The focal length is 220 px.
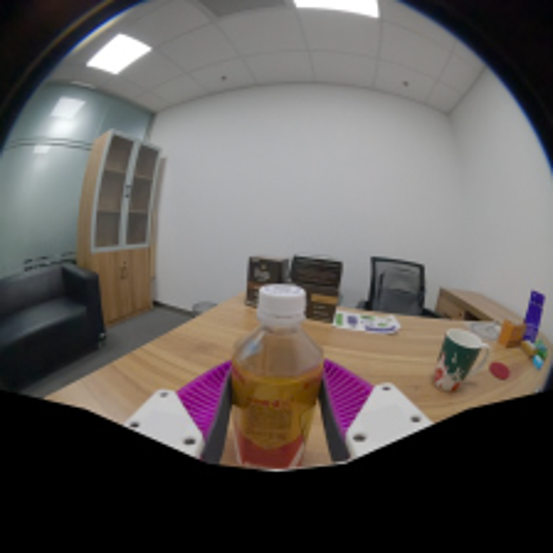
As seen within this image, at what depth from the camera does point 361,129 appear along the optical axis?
1443 millimetres

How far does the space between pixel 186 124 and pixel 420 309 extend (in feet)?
9.25

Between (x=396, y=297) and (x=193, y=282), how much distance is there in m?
1.80

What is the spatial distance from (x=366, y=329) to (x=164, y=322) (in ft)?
6.70

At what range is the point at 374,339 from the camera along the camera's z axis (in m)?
0.47

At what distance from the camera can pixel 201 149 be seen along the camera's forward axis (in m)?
1.82

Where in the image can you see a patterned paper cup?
(460, 361)

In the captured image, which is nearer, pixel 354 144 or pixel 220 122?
pixel 354 144

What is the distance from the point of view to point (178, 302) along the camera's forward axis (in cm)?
215.6

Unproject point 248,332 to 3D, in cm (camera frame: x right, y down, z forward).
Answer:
(-6.7, 12.7, 46.9)

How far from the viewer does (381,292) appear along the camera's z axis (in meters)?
1.23

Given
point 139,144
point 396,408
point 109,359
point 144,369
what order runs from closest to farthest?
1. point 396,408
2. point 144,369
3. point 109,359
4. point 139,144

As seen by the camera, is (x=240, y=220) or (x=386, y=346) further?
(x=240, y=220)

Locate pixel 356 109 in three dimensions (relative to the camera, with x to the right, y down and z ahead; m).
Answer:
(0.716, -1.501, 1.410)

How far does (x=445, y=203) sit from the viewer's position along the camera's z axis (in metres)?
1.37

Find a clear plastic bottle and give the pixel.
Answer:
(277, 378)

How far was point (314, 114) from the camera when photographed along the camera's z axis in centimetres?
151.0

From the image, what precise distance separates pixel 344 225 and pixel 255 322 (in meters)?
1.35

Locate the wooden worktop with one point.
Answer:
(396, 354)

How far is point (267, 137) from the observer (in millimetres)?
1644
